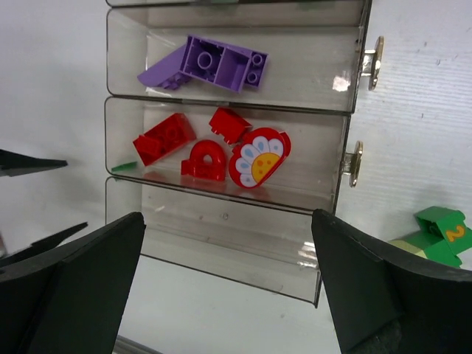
Which direction, right or left, takes the gripper closer to the tray located at (358, 66)? Right.
Does the green brick located at (436, 225) appear to the left or to the right of the tray located at (358, 66) in the frame? Right.
Image-space vertical direction needed to move the green brick located at (436, 225) onto the tray located at (358, 66): up or down? Up.
